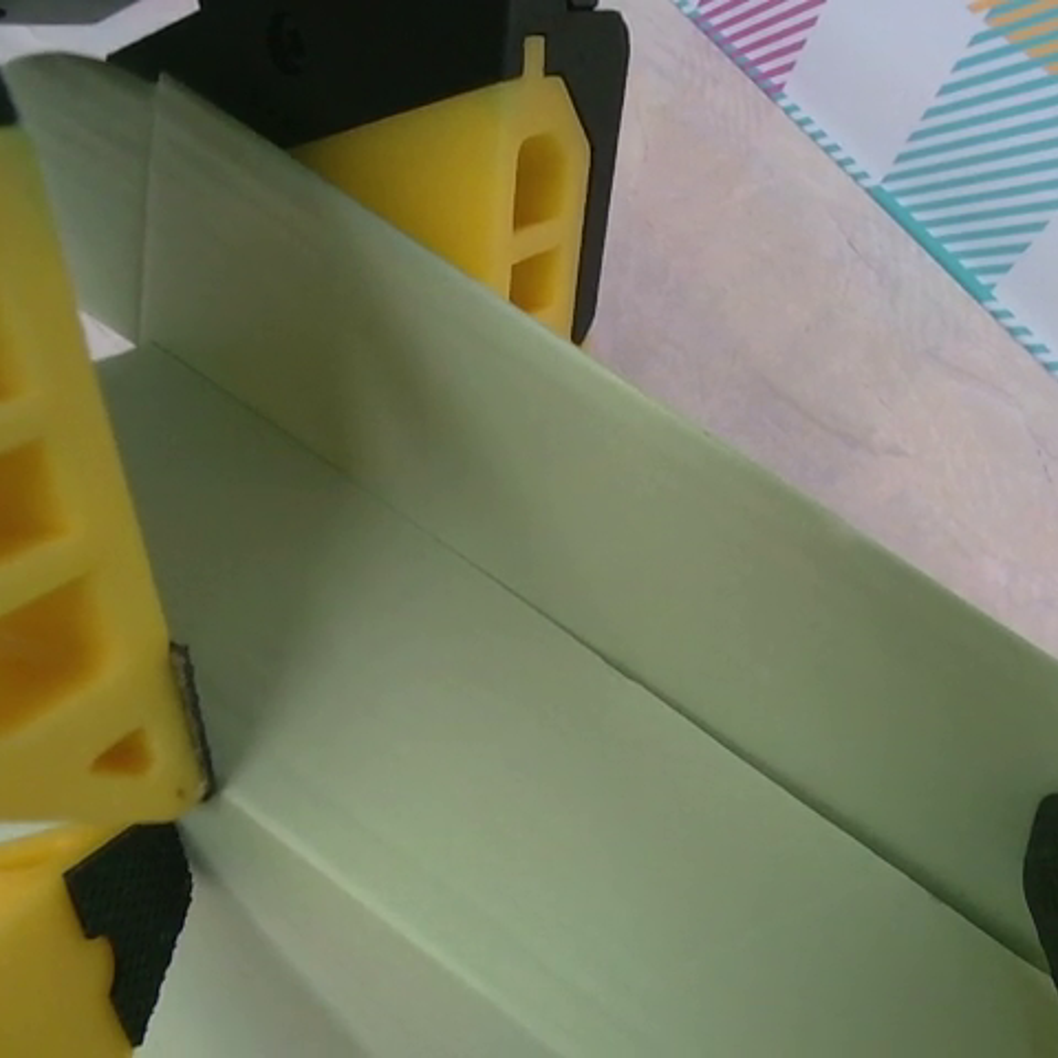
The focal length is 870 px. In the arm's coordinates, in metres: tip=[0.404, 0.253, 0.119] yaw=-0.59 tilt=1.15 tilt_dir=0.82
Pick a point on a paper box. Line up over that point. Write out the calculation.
Paper box: at (567, 726)
Going straight down, the gripper lands at: (612, 858)
Error right in the picture ≈ -0.006 m
Error up in the picture ≈ 0.013 m
Picture right, in the arm's axes = (cos(yaw), sin(yaw)) = (cos(-0.59), sin(-0.59)) = (0.831, -0.556)
Picture up, in the arm's axes = (-sin(yaw), cos(yaw)) = (0.556, 0.831)
Move = error right × picture right + error up × picture up = -0.006 × (0.831, -0.556) + 0.013 × (0.556, 0.831) = (0.002, 0.014) m
New position = tip + move = (0.404, 0.253) + (0.002, 0.014) = (0.406, 0.267) m
Distance to move = √(0.002² + 0.014²) = 0.014 m
Lined up before the move (within 0.02 m)? 0.014 < 0.02, so yes
